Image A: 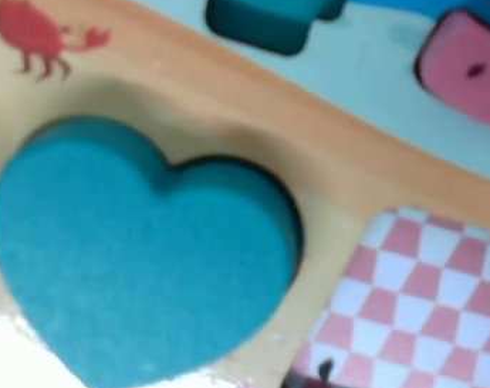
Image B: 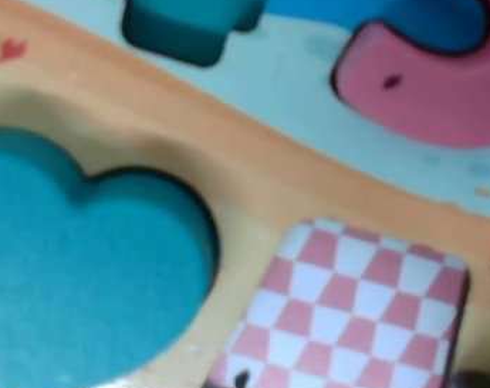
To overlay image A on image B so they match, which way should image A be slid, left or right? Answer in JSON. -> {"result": "left"}
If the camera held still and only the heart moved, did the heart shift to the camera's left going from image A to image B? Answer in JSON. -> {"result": "yes"}
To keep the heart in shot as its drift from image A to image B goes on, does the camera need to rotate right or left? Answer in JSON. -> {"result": "left"}
